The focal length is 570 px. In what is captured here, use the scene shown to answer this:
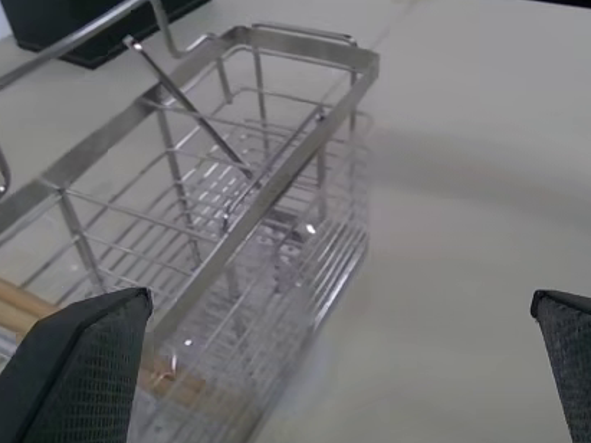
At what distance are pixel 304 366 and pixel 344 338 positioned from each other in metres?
0.03

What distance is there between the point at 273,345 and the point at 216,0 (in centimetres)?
53.0

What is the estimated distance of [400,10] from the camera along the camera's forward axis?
64.1 centimetres

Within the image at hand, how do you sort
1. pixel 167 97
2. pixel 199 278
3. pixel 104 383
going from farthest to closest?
pixel 167 97 → pixel 199 278 → pixel 104 383

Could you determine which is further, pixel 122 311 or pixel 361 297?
pixel 361 297

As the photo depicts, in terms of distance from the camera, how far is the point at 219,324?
21.8cm

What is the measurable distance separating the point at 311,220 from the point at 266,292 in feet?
0.15

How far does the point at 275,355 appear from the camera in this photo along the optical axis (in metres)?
0.28

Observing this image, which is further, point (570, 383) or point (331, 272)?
point (331, 272)

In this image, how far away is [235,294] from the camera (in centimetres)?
21.7

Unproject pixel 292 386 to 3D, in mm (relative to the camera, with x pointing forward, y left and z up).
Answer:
(289, 1, -85)

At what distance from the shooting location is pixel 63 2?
0.54m

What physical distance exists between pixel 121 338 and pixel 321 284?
224 mm

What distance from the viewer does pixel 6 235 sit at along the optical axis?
20.4 cm

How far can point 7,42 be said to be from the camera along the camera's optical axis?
635mm

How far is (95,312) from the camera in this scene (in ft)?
0.26

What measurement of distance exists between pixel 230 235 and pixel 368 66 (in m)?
0.13

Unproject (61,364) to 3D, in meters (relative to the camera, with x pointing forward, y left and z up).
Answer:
(0.066, 0.028, -0.017)

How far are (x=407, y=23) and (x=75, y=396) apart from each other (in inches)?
24.07

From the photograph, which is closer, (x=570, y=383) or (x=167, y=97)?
(x=570, y=383)

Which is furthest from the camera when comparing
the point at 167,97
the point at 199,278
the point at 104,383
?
the point at 167,97

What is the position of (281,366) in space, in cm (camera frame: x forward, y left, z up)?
(28.9, 0.7, -7.5)

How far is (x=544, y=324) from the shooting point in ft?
0.32
